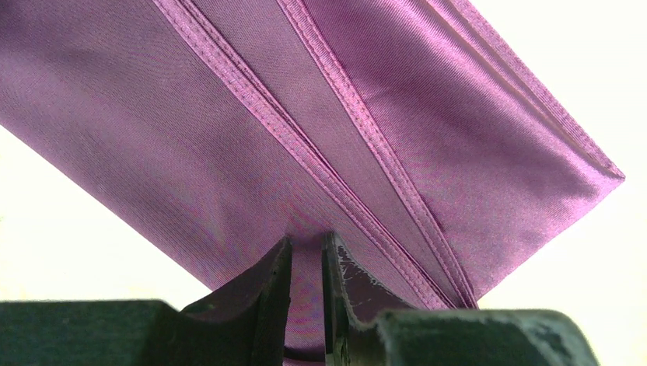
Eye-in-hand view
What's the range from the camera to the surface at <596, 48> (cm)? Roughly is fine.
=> 13 cm
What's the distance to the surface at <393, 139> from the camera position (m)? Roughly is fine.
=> 0.13 m
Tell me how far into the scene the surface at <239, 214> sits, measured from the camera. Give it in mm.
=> 143 mm
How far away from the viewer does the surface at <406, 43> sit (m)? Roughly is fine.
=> 0.12 m
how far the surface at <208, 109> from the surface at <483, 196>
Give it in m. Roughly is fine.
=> 0.12 m
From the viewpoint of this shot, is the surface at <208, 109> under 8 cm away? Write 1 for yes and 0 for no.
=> 0
